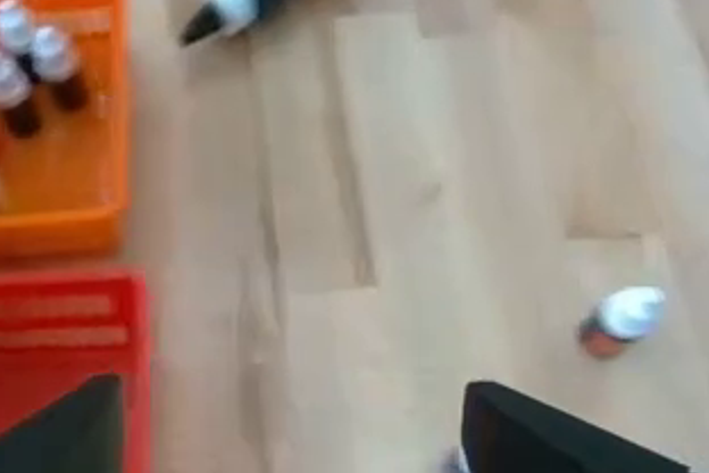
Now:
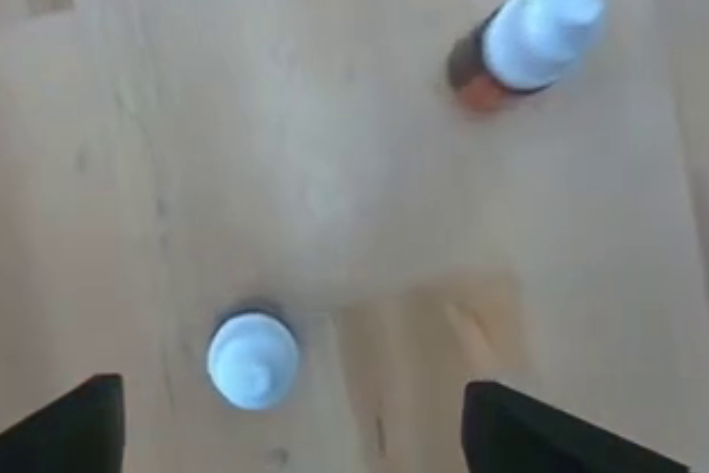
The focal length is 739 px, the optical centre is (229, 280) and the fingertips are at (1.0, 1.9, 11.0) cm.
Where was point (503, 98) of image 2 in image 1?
[612, 348]
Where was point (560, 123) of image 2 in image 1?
[645, 368]
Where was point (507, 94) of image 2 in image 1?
[615, 343]
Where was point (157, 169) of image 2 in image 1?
[418, 372]
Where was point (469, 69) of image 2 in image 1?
[591, 329]
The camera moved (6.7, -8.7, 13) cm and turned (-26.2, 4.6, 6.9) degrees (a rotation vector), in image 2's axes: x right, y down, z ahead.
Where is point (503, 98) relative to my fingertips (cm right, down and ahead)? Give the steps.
Same point in image 1: (612, 348)
Lens distortion: small
With the camera's turn undone = (612, 348) rotated by (26.2, -4.6, -6.9) degrees = (550, -45)
Shift in y = -45 − 98 = -143 px
Pixels from centre = -45 − 280 = -325 px
Depth = (focal length × move down − pixels from centre × move ahead) / shift = (739 × (-8.7) − (-325) × 13) / (-143) = (-6429.3 − (-4225)) / (-143) = -2204.3 / (-143) = 15.4 cm
Right of the camera = (x − centre x) × depth / focal length = (503 − 229) × 15.4 / 739 = 5.7 cm
Down from the camera = (y − centre y) × depth / focal length = (98 − 280) × 15.4 / 739 = -3.8 cm
Offset = (right, down, depth) − fingertips = (5.7, -3.8, 15.4) − (1.0, 1.9, 11.0) = (4.7, -5.7, 4.4) cm
Between the fingers? no
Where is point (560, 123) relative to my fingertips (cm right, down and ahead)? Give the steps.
Same point in image 1: (645, 368)
Lens distortion: small
With the camera's turn undone = (645, 368) rotated by (26.2, -4.6, -6.9) degrees = (581, -26)
Shift in y = -26 − 123 = -149 px
Pixels from centre = -26 − 280 = -306 px
Depth = (focal length × move down − pixels from centre × move ahead) / shift = (739 × (-8.7) − (-306) × 13) / (-149) = (-6429.3 − (-3978)) / (-149) = -2451.3 / (-149) = 16.5 cm
Right of the camera = (x − centre x) × depth / focal length = (560 − 229) × 16.5 / 739 = 7.4 cm
Down from the camera = (y − centre y) × depth / focal length = (123 − 280) × 16.5 / 739 = -3.5 cm
Offset = (right, down, depth) − fingertips = (7.4, -3.5, 16.5) − (1.0, 1.9, 11.0) = (6.4, -5.4, 5.5) cm
Between the fingers? no
